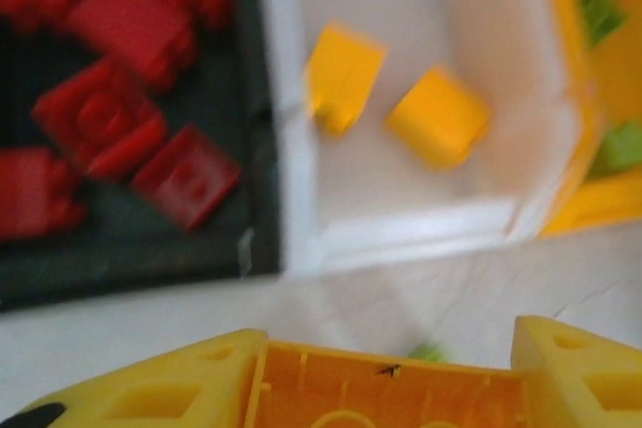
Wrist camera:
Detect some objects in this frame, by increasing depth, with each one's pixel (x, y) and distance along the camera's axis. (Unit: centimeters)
- red toy brick: [38, 187], 18.2 cm
- red toy brick: [101, 118], 18.8 cm
- red toy brick: [191, 176], 20.4 cm
- yellow toy brick: [342, 70], 22.2 cm
- yellow toy brick: [441, 119], 23.0 cm

